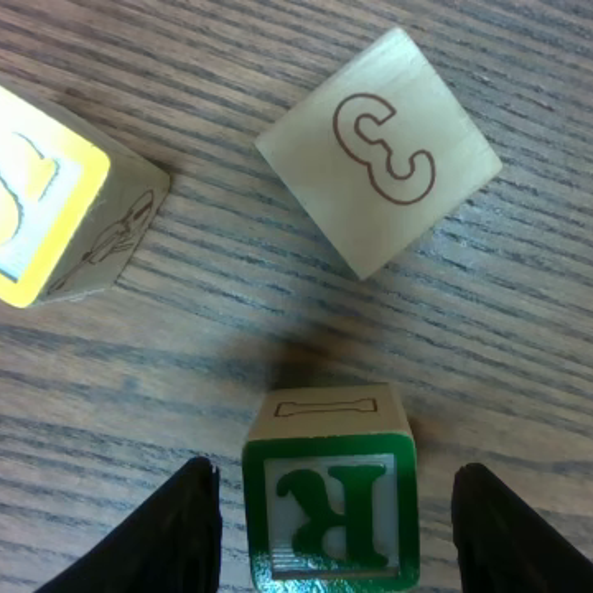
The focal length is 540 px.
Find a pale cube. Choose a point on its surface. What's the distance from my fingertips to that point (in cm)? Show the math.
Where the fingertips would meet: pixel (347, 490), depth: about 9.5 cm
Pale cube: pixel (379, 149), depth: about 8.6 cm
Forward = object depth - fingertip depth = 8.6 - 9.5 = -0.9 cm
Right of the fingertips: about 0.5 cm
Down from the fingertips: about -5.8 cm
Straight-line distance = sqrt(forward^2 + right^2 + down^2) = sqrt((-0.9)^2 + 0.5^2 + (-5.8)^2) = 5.9 cm
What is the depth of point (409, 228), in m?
0.088
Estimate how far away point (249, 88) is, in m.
0.114
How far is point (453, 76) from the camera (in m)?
0.115
